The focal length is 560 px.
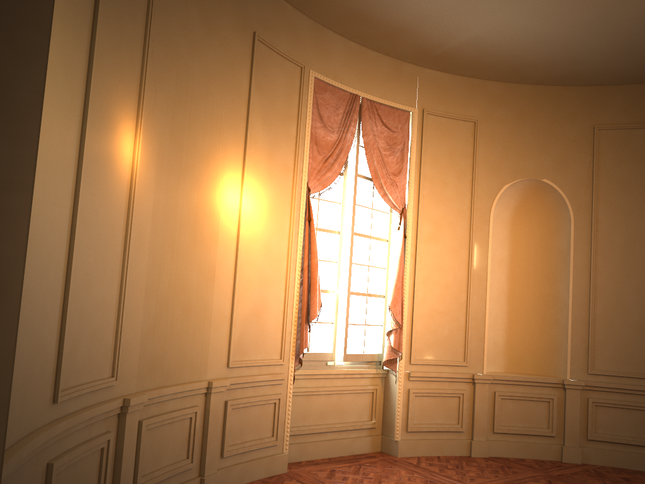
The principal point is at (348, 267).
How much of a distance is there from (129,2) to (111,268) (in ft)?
4.90

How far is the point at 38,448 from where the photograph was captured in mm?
2336

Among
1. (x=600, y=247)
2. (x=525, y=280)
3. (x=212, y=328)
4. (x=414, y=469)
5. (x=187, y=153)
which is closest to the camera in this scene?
(x=187, y=153)

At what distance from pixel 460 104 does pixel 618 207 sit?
2125mm

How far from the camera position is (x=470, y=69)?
6.25m

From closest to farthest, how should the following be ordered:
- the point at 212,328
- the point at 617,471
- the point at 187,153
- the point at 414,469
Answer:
the point at 187,153 < the point at 212,328 < the point at 414,469 < the point at 617,471

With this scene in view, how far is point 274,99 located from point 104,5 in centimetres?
225

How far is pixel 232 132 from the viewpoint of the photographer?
4501mm

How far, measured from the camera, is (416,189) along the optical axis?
6.14 metres

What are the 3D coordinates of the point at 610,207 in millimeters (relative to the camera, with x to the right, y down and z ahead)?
(2957, -685, 6295)

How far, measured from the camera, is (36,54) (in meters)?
0.65

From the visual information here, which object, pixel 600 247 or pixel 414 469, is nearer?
pixel 414 469

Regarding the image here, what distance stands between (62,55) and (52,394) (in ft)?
4.81

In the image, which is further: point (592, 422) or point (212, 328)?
point (592, 422)

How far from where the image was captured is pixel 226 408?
4.47 meters

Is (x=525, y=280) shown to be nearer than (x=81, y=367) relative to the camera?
No

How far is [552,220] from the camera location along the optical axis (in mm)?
6680

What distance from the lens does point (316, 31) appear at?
5431 mm

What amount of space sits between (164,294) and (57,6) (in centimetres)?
197

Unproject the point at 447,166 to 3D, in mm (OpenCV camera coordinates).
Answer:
(1118, -1139, 6293)

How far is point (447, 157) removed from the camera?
630cm

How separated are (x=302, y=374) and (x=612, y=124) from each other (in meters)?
4.48

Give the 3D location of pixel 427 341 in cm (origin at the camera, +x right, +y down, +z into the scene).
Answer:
(86, 81, 608)
